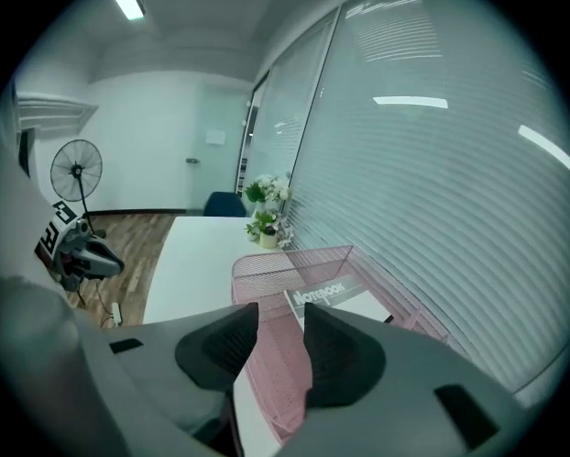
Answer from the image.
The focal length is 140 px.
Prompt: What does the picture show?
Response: A wrist-camera view of a gripper over a pink mesh basket holding a notebook, on a white table in an office with flowers, a chair, a standing fan and blinds behind glass.

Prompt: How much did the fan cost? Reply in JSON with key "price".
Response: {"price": "can't tell from the photo"}

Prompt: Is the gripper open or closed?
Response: Open, at least partly

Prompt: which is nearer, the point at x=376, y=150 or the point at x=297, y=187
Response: The point at x=376, y=150

